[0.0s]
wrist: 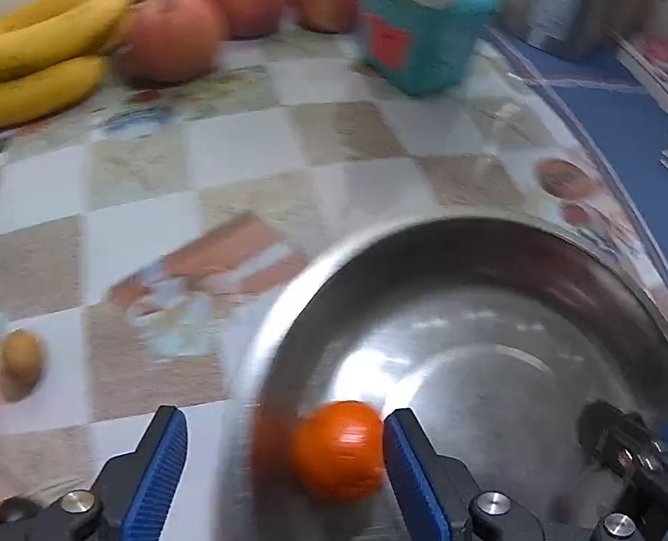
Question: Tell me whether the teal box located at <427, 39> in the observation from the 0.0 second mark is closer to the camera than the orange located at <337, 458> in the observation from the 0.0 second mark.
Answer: No

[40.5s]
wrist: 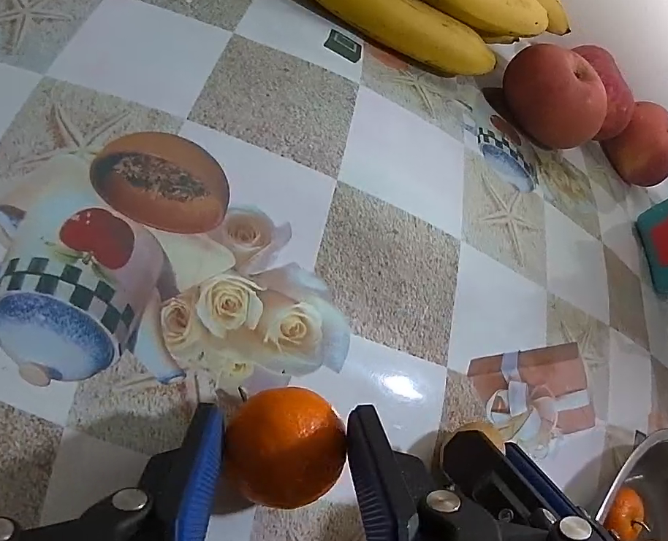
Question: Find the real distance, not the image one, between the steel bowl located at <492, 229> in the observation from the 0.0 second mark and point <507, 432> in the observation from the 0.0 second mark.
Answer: 99 mm

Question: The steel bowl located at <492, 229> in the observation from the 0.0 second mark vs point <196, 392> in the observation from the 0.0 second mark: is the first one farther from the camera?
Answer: Yes

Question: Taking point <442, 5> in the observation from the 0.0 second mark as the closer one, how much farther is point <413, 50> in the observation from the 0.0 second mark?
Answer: 47 mm

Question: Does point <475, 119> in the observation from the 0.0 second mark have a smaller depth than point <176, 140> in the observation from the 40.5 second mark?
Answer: No

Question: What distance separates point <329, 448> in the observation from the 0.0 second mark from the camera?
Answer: 151 mm

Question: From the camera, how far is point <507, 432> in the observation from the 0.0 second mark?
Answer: 192 mm

